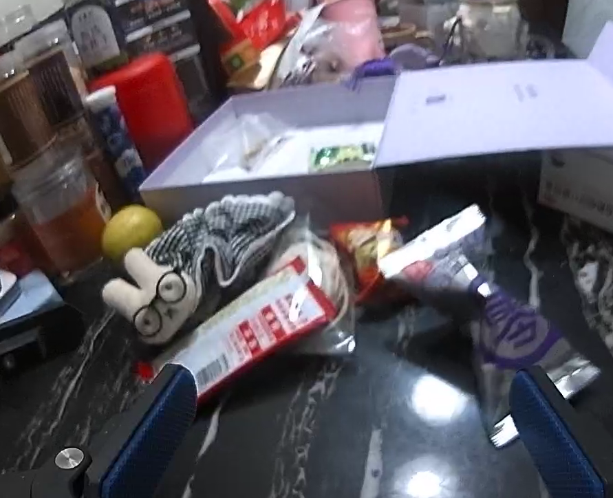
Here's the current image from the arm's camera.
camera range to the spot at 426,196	355 millimetres
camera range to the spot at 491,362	184 millimetres
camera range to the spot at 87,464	72 millimetres
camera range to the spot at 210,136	483 millimetres
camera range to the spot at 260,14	625 millimetres
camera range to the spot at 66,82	349 millimetres
